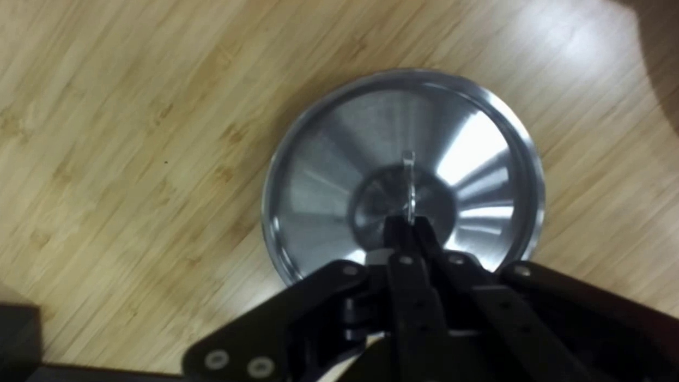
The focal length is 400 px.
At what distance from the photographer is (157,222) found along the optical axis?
0.194m

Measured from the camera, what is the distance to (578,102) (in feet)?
0.614

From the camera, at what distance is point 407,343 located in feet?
0.270

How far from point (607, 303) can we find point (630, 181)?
4.94 inches

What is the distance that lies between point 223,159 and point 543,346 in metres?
0.149

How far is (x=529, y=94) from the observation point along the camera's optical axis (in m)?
0.185

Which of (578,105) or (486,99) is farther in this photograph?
(578,105)

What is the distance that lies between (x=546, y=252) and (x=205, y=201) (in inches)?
6.91

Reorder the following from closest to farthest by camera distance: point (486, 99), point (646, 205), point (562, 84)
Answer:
point (486, 99) < point (562, 84) < point (646, 205)

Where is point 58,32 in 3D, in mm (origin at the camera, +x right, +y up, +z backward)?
(-117, 66, -167)

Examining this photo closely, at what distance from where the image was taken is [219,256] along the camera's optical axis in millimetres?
201

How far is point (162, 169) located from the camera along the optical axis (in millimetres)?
186

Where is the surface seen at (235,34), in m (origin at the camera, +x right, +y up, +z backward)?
(-0.044, 0.066, -0.170)

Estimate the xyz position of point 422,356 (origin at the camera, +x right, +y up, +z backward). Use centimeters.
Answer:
(1.6, -3.2, -7.8)

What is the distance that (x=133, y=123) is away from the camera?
0.588ft

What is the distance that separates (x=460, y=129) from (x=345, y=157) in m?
0.050

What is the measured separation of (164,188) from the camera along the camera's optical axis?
0.189 meters

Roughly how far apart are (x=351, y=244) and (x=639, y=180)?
0.148 metres

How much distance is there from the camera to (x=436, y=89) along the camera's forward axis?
0.539 ft

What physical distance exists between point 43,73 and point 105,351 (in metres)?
0.143

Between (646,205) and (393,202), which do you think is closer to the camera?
(393,202)

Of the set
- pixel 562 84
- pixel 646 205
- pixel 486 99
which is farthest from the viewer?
pixel 646 205

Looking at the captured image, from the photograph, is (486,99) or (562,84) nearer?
(486,99)
